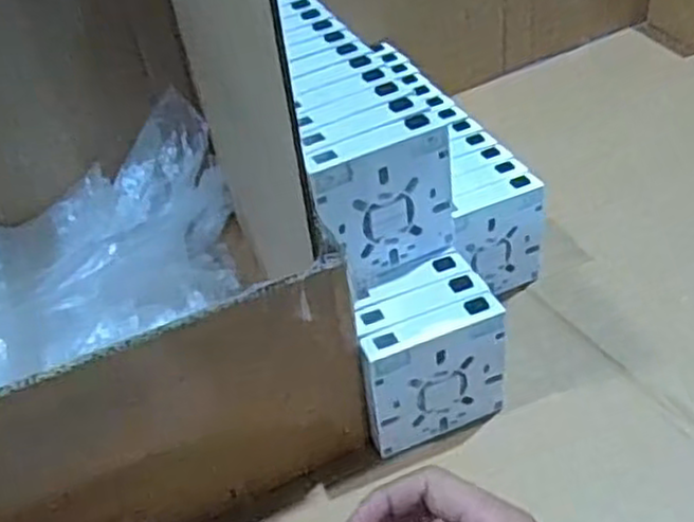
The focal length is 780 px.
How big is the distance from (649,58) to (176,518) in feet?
2.221

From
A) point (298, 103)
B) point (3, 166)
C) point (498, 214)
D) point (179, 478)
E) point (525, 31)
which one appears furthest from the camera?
point (525, 31)

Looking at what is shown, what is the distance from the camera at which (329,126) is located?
455 millimetres

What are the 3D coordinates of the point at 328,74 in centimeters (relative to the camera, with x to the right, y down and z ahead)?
(-1.1, -11.8, 49.9)

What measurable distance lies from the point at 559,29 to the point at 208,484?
2.022 feet

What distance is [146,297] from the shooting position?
51.3 cm

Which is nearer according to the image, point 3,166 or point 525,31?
point 3,166

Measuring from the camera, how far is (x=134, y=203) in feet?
1.971

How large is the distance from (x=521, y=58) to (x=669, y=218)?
267 mm

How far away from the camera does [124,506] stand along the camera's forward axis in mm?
422

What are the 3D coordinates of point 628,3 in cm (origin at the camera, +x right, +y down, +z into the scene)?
(31.8, -29.0, 86.7)

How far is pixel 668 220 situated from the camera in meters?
0.634

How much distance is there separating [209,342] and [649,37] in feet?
2.253

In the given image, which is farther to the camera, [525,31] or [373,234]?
[525,31]

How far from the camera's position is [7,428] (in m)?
0.365

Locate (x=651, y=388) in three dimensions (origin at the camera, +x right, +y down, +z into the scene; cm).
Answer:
(19.6, 8.2, 49.5)

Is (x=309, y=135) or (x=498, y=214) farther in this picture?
(x=498, y=214)

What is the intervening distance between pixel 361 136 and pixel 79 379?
0.644 ft

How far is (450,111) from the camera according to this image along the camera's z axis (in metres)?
0.620

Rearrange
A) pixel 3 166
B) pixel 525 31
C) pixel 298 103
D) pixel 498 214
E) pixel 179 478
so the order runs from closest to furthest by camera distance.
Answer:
pixel 179 478 → pixel 298 103 → pixel 498 214 → pixel 3 166 → pixel 525 31

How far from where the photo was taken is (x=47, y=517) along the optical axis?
0.402m

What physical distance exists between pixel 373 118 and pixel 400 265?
92mm

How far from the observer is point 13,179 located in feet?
1.967
